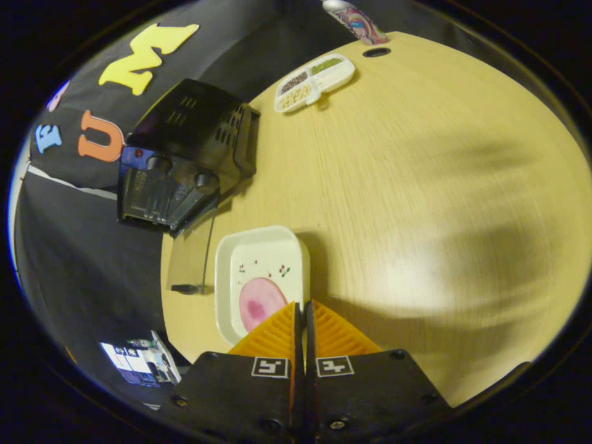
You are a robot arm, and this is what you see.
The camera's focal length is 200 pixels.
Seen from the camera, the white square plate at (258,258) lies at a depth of 0.205 metres.
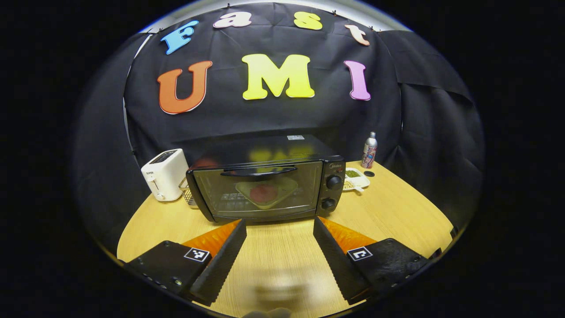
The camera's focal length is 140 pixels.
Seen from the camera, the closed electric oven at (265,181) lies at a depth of 0.255 metres.
